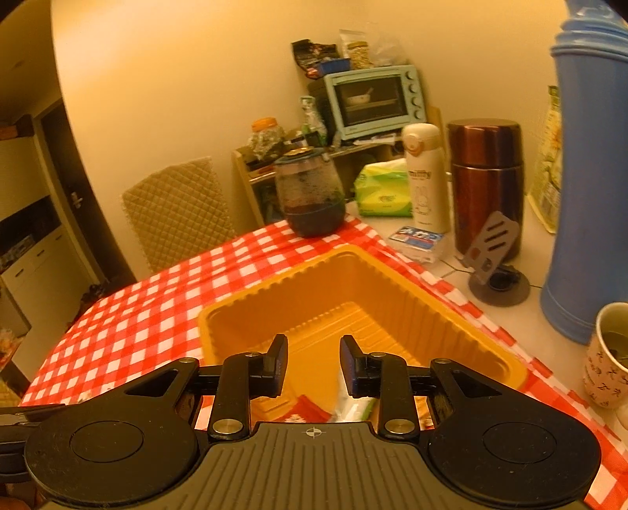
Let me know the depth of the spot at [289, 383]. roughly 0.292 meters
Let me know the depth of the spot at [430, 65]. roughly 0.960 meters
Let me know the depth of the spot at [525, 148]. roughly 0.743 meters
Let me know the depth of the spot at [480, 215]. roughly 0.348 meters
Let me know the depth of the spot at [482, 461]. roughly 0.041 meters
